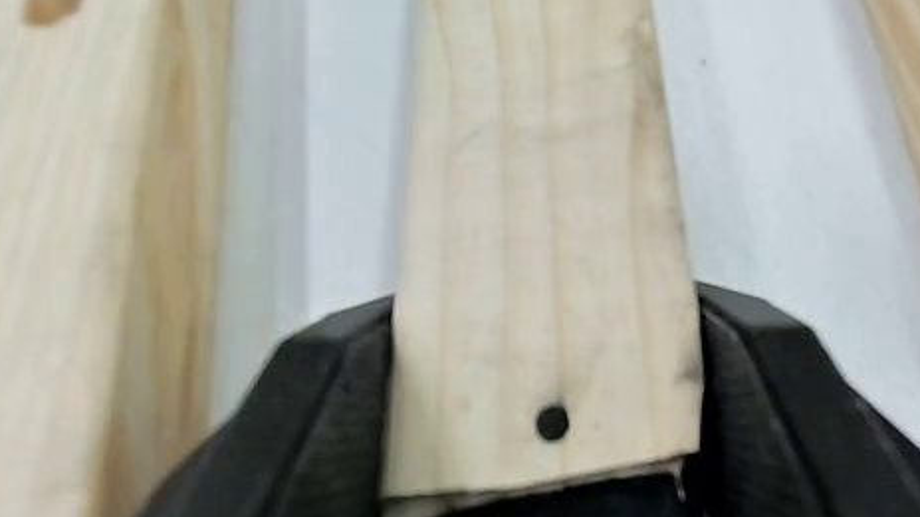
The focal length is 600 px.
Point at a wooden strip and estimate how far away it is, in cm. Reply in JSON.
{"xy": [544, 298], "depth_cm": 8.3}
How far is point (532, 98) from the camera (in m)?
0.09
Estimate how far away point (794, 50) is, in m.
0.12
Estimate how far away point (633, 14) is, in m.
0.10
